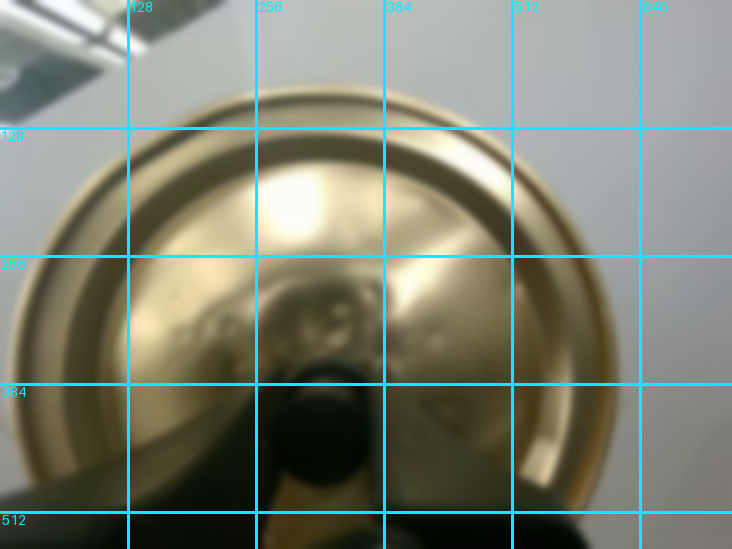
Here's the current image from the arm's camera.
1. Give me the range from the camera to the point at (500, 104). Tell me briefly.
About 29.9 cm from the camera.
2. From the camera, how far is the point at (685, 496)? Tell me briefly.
Maybe 29.1 cm.
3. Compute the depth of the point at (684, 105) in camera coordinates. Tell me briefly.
30.5 cm, roughly.
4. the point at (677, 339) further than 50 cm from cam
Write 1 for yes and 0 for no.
0
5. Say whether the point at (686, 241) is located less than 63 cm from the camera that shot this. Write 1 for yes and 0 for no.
1
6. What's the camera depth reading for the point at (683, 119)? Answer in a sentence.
It's 30.7 cm away.
